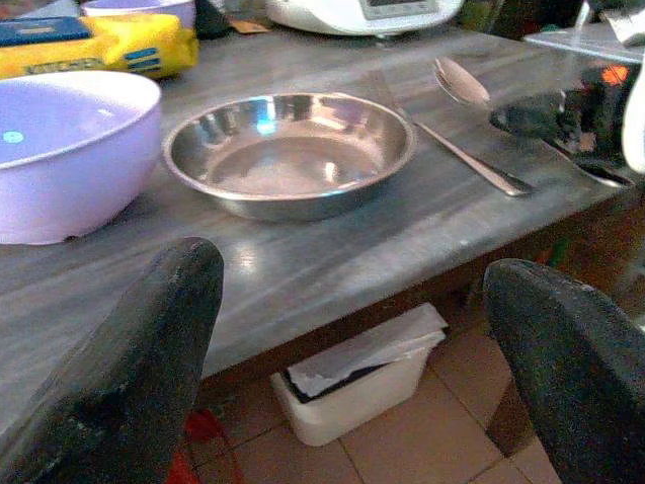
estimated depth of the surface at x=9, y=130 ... 24.7 centimeters
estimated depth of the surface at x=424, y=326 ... 76.5 centimeters
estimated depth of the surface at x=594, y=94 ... 24.7 centimeters
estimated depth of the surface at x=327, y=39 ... 59.8 centimeters
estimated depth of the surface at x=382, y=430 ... 87.8 centimeters
